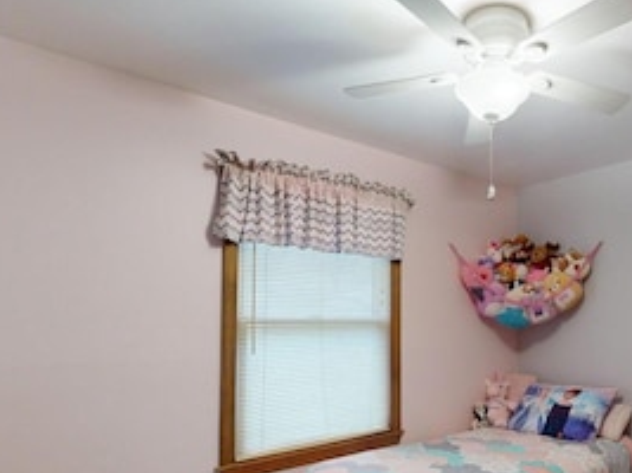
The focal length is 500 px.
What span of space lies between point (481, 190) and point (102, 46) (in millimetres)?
2340

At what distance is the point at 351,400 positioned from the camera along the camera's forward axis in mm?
2793

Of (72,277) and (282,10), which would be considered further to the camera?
(72,277)

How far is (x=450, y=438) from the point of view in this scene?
276 centimetres

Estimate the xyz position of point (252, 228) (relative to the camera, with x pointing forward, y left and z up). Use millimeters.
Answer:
(2595, 244, 16)

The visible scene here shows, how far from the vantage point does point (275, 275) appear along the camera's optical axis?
2704 millimetres

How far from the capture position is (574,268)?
2.99 meters

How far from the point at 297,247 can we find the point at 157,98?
88 cm

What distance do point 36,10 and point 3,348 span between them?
46.2 inches

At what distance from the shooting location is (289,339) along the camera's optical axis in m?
2.68

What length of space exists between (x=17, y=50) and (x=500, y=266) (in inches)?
103

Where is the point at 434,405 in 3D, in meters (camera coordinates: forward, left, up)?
(3.03, -0.78, -1.09)

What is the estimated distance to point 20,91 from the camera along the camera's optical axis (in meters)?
2.30

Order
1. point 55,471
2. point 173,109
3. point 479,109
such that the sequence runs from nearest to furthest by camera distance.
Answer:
point 479,109, point 55,471, point 173,109

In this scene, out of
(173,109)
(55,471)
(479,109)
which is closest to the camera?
(479,109)

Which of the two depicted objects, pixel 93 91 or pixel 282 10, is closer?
pixel 282 10

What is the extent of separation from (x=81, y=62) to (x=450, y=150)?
1789mm

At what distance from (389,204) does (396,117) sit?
0.61m

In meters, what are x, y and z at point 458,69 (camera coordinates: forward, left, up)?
(2.05, -0.61, 0.67)

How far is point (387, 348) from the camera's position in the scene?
9.65 ft

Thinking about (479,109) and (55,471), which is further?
(55,471)

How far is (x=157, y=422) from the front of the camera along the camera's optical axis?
234 cm

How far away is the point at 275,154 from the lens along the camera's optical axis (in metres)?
2.77
